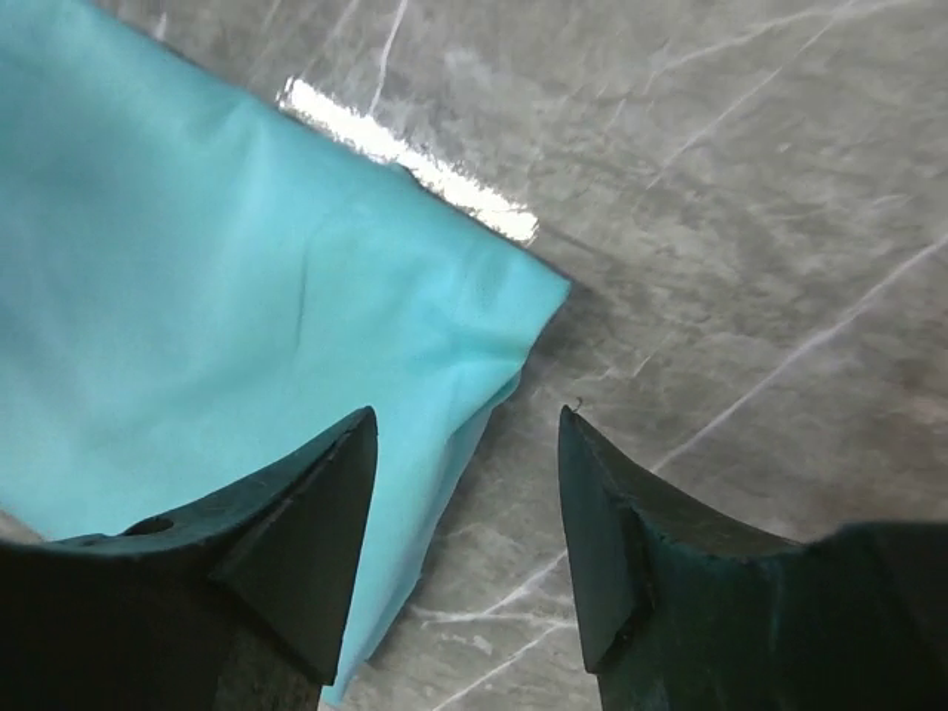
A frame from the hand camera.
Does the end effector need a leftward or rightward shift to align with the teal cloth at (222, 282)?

Left

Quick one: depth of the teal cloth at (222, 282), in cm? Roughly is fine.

21cm

